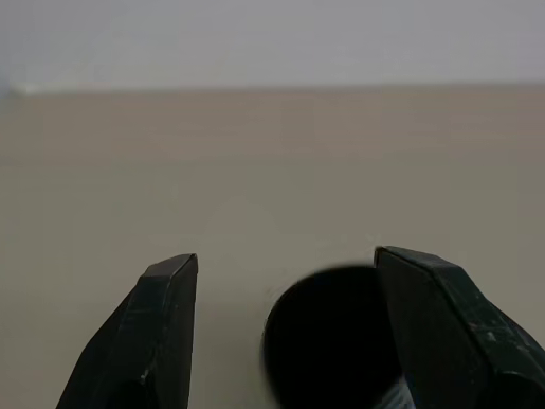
Q: What's the distance between point column 478, row 298 and point column 178, row 288?
Options: 5cm | 11cm
A: 5cm
Q: whats closer to the camera point column 478, row 298 or point column 7, row 88
Options: point column 7, row 88 | point column 478, row 298
A: point column 478, row 298
Q: How far from the camera would you say point column 175, row 284 is?
Options: 11cm | 15cm | 5cm | 8cm
A: 8cm
Q: What's the range from the camera to point column 178, row 288?
Options: 13cm | 8cm
A: 8cm
Q: Quick check: how far is point column 185, row 270 from point column 175, row 284? No need to be exact.
A: 1cm
Q: Is point column 185, row 270 nearer the camera than point column 140, row 345 is?
Options: No | Yes
A: No
